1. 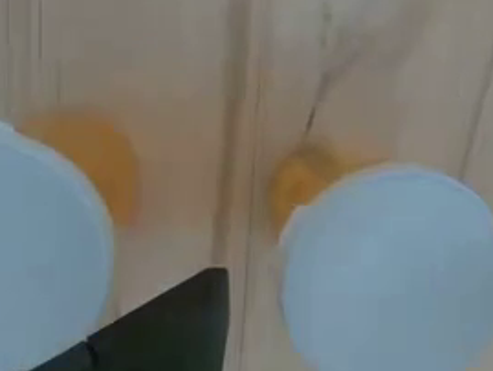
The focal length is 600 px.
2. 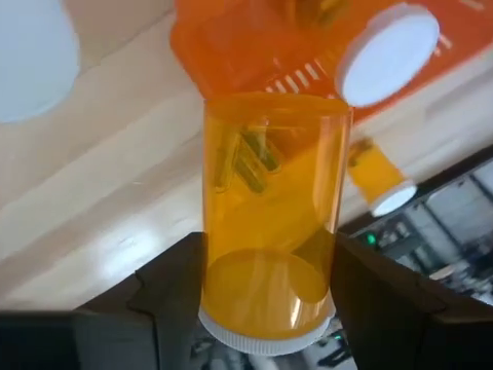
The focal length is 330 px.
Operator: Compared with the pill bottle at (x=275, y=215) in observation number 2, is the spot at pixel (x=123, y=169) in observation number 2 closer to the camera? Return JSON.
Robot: {"estimate": false}
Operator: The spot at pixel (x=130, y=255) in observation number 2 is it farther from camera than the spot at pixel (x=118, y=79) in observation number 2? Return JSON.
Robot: {"estimate": true}
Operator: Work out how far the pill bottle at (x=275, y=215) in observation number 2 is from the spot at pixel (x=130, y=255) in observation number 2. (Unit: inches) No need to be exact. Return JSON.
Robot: {"estimate_in": 11}
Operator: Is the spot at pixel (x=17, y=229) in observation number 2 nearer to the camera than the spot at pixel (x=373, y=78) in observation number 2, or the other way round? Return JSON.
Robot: {"estimate": "spot at pixel (x=373, y=78) in observation number 2"}
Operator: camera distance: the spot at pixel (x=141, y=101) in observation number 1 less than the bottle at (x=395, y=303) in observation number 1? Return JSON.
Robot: {"estimate": false}
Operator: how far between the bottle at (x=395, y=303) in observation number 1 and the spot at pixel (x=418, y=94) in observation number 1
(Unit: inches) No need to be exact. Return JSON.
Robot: {"estimate_in": 3}
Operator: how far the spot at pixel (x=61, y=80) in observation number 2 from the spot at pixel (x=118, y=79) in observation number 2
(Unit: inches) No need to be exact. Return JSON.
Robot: {"estimate_in": 3}
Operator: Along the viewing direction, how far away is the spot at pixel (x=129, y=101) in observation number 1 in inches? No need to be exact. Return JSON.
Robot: {"estimate_in": 6}
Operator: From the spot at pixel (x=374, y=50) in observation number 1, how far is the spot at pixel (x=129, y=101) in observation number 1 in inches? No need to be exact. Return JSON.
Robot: {"estimate_in": 3}
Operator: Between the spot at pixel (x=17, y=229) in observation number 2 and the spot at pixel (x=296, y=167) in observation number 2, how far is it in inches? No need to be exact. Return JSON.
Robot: {"estimate_in": 9}
